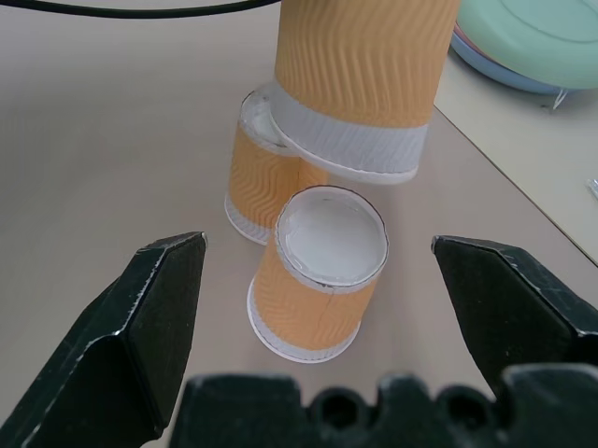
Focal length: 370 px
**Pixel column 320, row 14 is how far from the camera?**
0.112 metres

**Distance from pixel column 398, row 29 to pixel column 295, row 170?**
0.088 metres

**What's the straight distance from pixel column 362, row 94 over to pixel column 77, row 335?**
0.104 metres

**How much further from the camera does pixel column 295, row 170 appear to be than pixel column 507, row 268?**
0.113 metres

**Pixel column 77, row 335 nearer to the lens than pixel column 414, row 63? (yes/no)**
yes

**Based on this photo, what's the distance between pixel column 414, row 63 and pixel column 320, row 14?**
0.033 metres

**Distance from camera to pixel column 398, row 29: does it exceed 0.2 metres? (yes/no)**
no

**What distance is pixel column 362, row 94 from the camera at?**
0.121 metres

